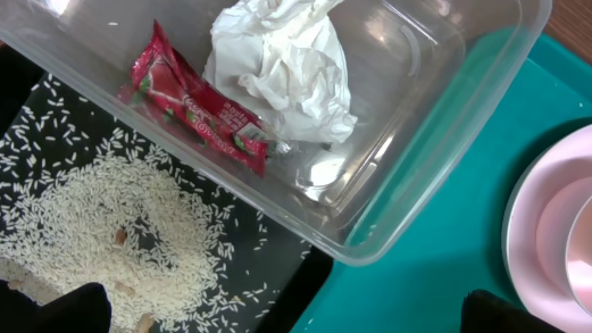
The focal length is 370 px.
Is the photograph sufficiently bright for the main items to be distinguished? Yes, the scene is lit well enough for the main items to be seen clearly.
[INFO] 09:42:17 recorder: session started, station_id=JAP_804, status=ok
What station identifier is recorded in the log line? The recorded station identifier is JAP_804.
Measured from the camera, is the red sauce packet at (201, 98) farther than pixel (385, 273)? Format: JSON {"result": false}
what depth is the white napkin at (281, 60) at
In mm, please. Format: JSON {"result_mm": 254}
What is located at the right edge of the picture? A pink cup resting on a pink plate is located at the right edge.
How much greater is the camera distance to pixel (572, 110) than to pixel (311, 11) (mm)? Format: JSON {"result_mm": 68}
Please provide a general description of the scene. A clear plastic container holding a red packet and a crumpled white tissue sits across the upper part of the view. Many white, rice-like grains are scattered on a black surface to one side, and a pink cup and plate are on the other side. A teal surface lies beneath part of the container.
